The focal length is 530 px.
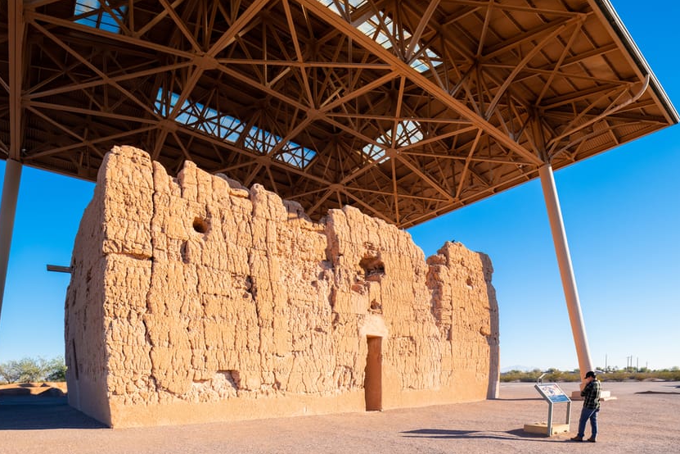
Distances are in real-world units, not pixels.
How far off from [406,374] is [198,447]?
6616 mm

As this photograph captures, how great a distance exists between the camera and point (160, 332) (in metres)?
8.38

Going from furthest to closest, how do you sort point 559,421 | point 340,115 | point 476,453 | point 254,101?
point 254,101 → point 340,115 → point 559,421 → point 476,453

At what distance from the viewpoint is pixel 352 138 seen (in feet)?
71.3

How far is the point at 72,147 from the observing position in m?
16.9

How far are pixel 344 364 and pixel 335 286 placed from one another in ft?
5.27

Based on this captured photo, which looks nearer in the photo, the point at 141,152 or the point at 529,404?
the point at 141,152

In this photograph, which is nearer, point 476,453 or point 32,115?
point 476,453

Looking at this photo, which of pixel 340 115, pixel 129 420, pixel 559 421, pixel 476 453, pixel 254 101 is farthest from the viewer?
pixel 254 101

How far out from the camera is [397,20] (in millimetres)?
13353

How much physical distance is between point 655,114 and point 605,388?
39.1ft

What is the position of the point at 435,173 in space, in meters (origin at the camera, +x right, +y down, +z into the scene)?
(4.29, -2.40, 23.75)

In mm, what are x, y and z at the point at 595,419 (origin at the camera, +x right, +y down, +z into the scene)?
(3498, 2641, 7205)

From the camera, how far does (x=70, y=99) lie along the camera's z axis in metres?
17.6

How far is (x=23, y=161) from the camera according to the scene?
17088mm

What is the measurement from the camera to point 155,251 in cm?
866

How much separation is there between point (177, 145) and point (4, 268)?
24.2 feet

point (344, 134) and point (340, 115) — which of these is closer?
point (340, 115)

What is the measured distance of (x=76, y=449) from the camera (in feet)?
20.0

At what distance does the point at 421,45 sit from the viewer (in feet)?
49.3

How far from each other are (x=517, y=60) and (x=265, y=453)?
547 inches

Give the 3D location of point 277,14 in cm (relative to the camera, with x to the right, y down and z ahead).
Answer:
(-176, -602, 1512)

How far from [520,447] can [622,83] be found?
1284cm
